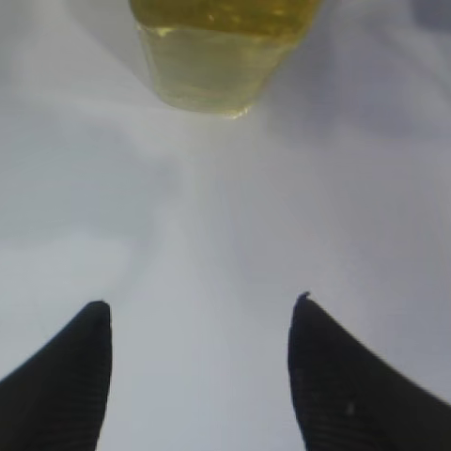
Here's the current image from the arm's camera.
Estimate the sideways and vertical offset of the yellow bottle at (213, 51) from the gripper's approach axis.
right 0.4cm and up 6.7cm

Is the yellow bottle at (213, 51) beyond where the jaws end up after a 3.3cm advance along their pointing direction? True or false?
true

